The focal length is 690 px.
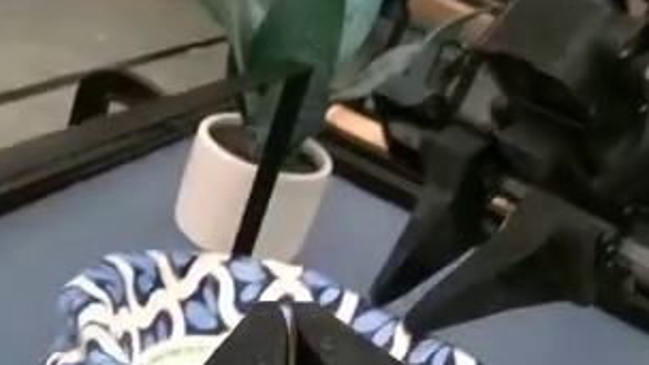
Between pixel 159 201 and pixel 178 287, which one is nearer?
pixel 178 287

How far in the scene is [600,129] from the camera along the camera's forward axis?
29.3 cm

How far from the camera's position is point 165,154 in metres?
0.619

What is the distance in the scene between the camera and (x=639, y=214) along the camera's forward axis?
29.2 cm

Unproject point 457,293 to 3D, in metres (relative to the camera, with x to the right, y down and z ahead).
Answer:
(0.053, 0.045, 0.288)

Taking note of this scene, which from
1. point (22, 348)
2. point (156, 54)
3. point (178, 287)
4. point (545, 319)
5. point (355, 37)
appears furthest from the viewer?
point (156, 54)

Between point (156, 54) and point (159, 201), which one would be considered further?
point (156, 54)

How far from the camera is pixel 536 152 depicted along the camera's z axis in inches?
12.10

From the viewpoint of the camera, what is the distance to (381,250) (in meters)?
0.586

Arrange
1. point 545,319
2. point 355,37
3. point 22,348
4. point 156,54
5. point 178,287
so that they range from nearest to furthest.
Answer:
point 178,287
point 22,348
point 355,37
point 545,319
point 156,54

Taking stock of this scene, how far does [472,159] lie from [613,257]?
69 mm

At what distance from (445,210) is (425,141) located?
36 millimetres

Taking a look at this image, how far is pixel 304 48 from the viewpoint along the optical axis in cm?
41.8

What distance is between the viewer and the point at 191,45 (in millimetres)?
3876

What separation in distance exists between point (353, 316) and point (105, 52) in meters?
3.355

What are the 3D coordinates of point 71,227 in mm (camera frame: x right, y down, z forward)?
(-181, 32, 473)

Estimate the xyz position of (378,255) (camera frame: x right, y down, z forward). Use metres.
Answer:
(0.042, 0.060, 0.577)

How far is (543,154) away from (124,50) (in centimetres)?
344.5

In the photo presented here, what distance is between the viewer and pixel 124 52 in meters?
3.455

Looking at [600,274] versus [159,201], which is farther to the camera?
[159,201]

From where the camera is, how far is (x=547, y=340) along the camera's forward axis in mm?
547

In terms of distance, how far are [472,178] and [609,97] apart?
6.4 cm
